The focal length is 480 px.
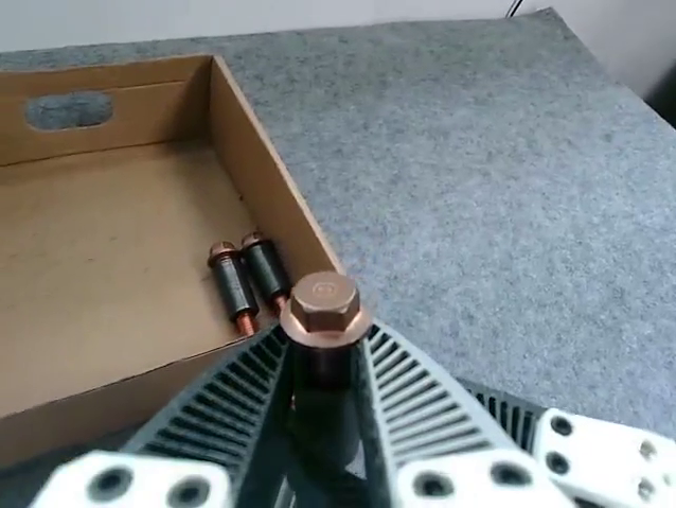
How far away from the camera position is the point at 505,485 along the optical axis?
74 millimetres

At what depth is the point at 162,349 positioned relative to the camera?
254 mm

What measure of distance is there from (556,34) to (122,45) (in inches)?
20.60

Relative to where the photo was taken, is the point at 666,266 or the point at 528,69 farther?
the point at 528,69

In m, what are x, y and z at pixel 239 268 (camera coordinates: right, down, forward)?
(-0.056, 0.008, 0.273)

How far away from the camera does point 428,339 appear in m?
0.30

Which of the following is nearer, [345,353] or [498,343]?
[345,353]

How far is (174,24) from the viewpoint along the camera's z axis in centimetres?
40.3

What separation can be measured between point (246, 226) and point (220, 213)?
19mm

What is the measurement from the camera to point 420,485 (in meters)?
0.07

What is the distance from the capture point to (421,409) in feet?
0.29

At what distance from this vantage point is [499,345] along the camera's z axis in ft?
1.01

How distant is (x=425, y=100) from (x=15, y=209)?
0.34m

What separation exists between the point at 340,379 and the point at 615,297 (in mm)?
321

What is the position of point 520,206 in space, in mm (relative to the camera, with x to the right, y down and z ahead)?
(151, -39, 396)

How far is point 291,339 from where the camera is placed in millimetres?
112

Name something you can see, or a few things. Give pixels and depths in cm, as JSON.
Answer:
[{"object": "dark cylindrical sleeve", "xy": [317, 407], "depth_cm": 12.0}, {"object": "copper hex-headed bolt", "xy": [324, 304], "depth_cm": 11.0}]

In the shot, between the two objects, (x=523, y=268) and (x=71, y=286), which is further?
(x=523, y=268)
